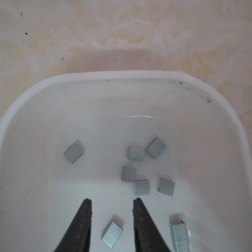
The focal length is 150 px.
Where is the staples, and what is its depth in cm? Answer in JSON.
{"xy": [112, 234], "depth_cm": 14.1}
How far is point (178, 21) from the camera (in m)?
0.188
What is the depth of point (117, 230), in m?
0.141
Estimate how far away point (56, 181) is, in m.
0.148
